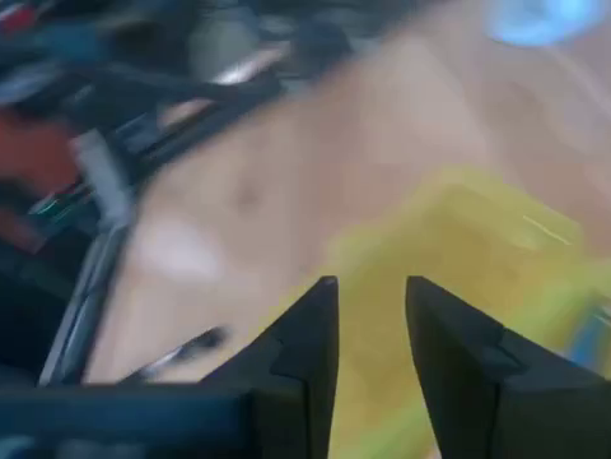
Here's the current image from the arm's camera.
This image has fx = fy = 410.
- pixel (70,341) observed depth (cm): 51
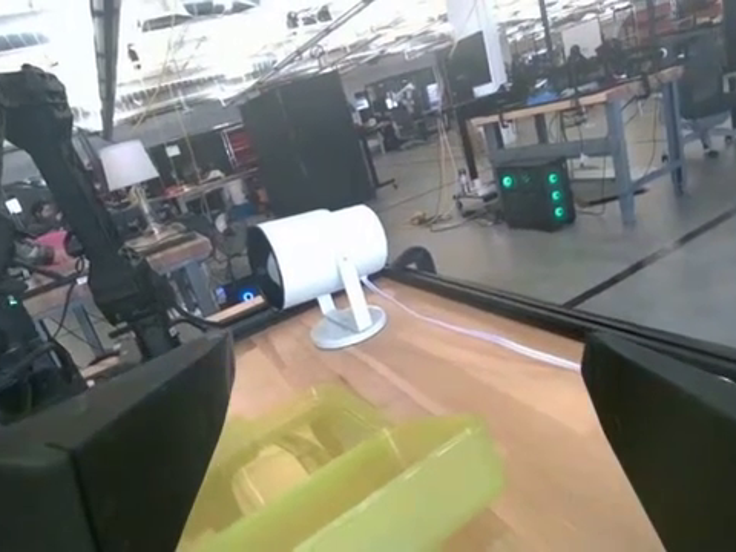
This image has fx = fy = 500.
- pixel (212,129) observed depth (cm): 395
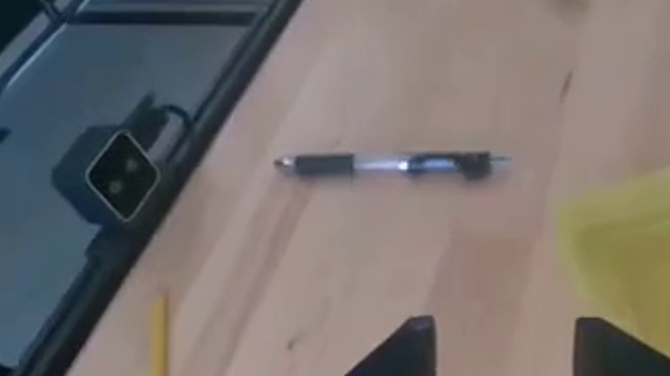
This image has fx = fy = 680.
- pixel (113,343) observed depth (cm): 38
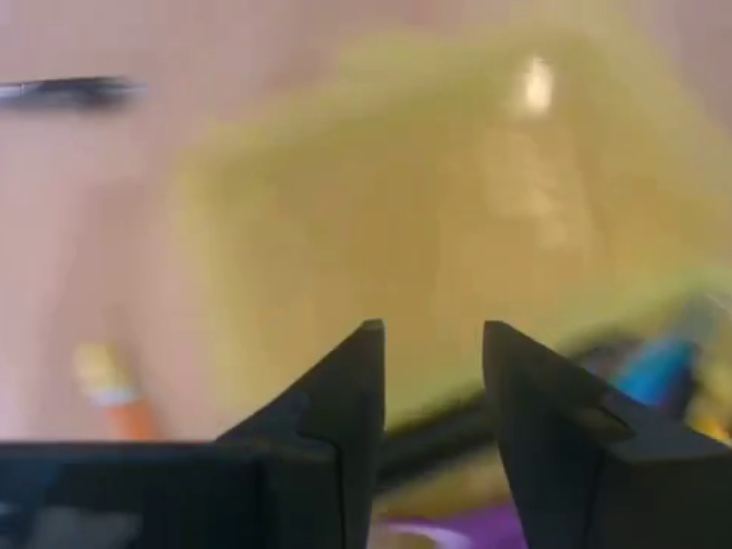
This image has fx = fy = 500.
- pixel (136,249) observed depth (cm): 23
